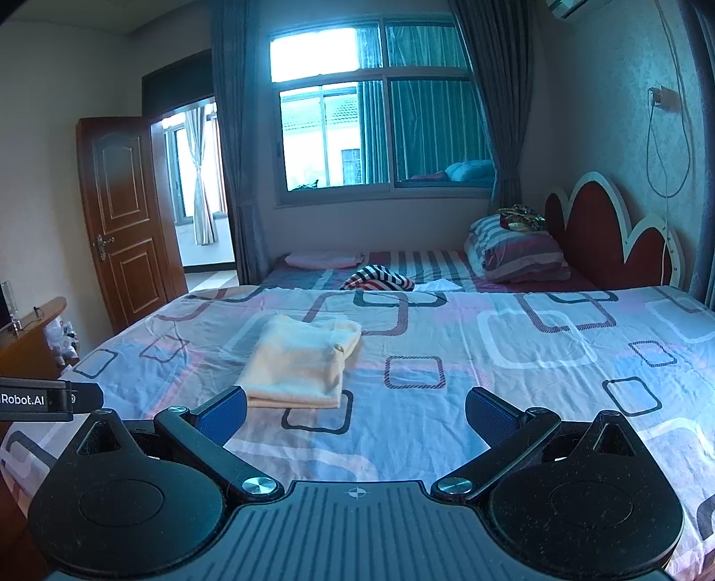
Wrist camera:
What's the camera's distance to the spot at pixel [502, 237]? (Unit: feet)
5.7

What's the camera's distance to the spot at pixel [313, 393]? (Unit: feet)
1.7

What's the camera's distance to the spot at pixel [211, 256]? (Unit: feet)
13.3

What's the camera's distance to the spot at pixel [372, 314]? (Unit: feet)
2.7

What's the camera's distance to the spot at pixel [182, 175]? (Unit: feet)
13.0

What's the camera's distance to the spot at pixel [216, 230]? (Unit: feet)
13.2

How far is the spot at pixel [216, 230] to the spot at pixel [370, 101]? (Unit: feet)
9.0

